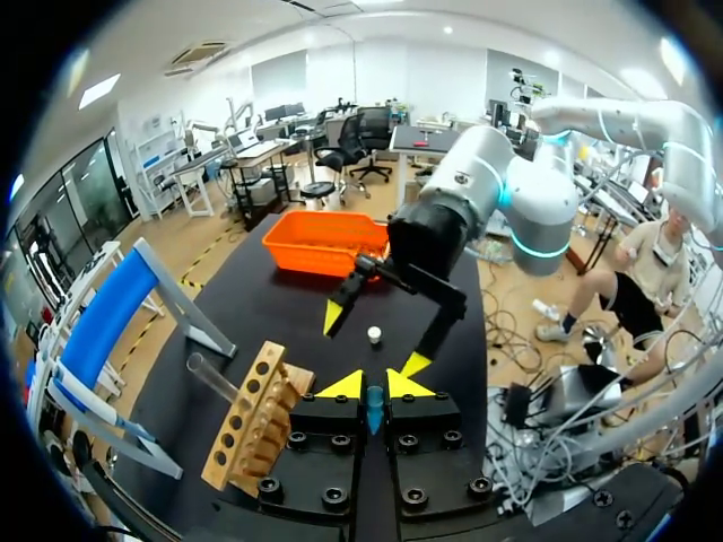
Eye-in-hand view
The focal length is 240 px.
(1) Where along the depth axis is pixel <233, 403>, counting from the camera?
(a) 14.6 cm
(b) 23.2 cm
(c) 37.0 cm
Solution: b
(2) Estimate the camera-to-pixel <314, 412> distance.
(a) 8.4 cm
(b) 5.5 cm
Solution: a
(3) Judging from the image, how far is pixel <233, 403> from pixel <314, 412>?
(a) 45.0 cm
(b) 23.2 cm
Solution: b
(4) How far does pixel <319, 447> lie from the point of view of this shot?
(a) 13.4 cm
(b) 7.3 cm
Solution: b
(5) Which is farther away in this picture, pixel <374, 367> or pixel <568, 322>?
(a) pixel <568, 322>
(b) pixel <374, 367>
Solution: a
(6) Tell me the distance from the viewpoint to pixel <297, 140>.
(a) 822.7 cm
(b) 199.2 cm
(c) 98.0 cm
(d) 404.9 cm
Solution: b
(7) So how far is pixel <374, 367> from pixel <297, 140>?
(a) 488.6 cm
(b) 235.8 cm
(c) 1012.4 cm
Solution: b
